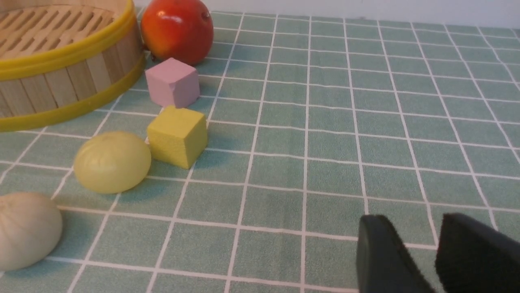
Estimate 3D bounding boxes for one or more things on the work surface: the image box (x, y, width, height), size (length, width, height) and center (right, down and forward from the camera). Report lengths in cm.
- yellow potato: [74, 131, 78, 63], [5.3, 3.3, 3.9], [-10.9, 1.7, 28.2] cm
- yellow cube: [147, 106, 61, 63], [3.6, 3.5, 3.5], [-6.7, -0.5, 31.1] cm

